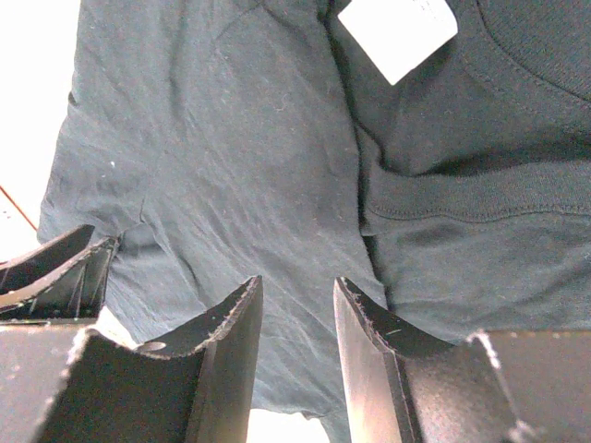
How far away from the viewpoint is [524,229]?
14.5 cm

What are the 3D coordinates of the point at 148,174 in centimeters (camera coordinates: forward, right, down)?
(30.1, -12.6, -4.2)

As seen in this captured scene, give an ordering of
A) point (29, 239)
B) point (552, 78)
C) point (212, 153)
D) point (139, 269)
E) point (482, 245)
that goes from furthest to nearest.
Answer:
point (29, 239) > point (139, 269) > point (212, 153) > point (482, 245) > point (552, 78)

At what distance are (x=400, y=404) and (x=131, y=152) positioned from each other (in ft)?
0.99

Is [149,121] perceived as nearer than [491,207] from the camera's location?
No

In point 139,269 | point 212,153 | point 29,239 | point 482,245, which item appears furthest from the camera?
point 29,239

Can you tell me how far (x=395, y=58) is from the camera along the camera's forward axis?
13.0 centimetres

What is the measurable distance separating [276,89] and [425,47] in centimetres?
7.5

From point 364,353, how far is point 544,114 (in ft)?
0.34

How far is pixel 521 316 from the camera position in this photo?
0.550 feet

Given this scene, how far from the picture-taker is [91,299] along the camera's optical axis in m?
0.34

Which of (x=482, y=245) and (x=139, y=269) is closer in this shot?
(x=482, y=245)

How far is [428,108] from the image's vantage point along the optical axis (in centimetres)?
14.2

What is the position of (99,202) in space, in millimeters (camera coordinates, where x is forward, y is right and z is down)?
(383, -213, -23)

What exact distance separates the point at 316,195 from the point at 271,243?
60 mm

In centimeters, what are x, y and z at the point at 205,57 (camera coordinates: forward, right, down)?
(19.8, -5.1, -9.2)

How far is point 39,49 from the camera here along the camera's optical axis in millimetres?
332

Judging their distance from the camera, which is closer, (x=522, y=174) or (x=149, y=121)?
(x=522, y=174)

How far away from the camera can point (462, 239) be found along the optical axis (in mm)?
162

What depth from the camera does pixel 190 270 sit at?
333mm

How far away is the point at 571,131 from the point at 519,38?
36 mm

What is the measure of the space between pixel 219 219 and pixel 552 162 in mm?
203

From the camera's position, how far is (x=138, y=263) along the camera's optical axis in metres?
0.41
